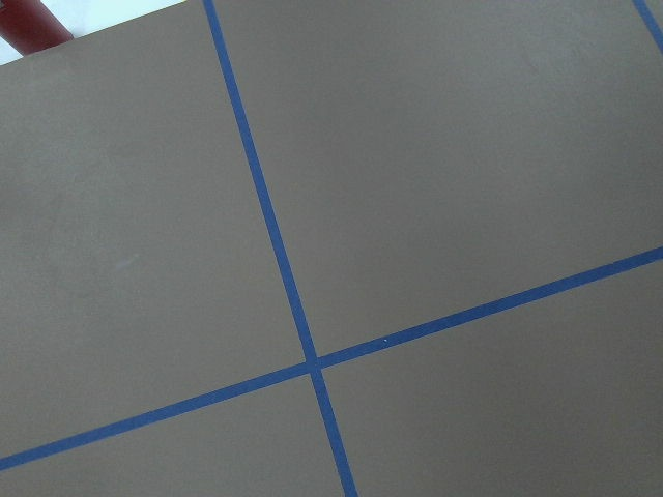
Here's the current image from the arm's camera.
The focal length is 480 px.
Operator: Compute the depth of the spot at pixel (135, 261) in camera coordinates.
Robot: 44.9 centimetres from the camera.
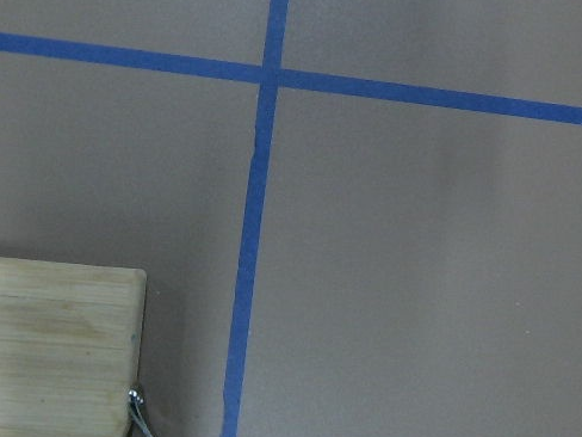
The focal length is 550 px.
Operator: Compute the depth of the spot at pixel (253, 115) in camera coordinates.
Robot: 31.7 centimetres from the camera.
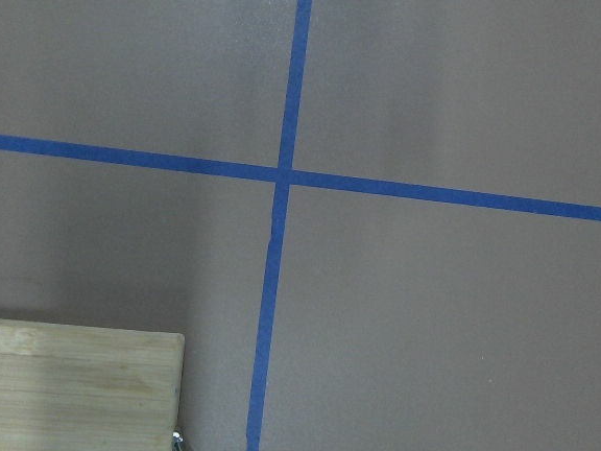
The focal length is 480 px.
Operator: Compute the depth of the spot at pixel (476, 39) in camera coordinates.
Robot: 35.4 centimetres from the camera.
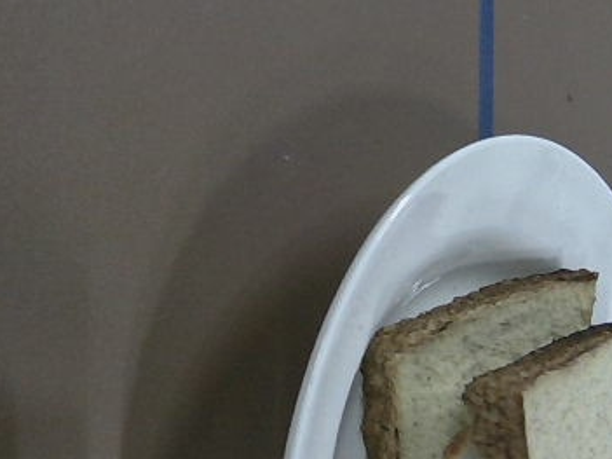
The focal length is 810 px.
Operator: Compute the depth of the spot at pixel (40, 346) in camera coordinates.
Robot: 17.6 centimetres from the camera.
